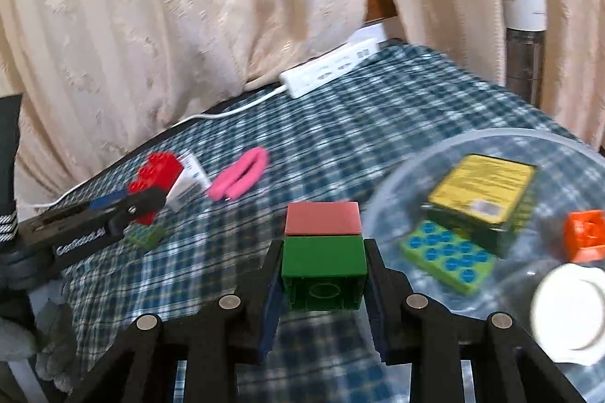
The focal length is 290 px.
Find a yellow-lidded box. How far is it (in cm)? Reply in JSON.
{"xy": [482, 191], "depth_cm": 16.9}
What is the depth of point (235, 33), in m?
0.434
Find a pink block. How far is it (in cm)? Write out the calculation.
Pixel: (323, 218)
Endpoints: (286, 219), (360, 218)
Size in the image = sqrt((360 - 286)**2 + (219 - 218)**2) = 74 px
Physical size ~ 3.1 cm
Depth = focal length * physical size / size in the image = 290 * 3.1 / 74 = 12.1 cm
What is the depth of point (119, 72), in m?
0.448
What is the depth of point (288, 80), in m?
0.443
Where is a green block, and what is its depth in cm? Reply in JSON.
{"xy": [323, 278], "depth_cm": 10.4}
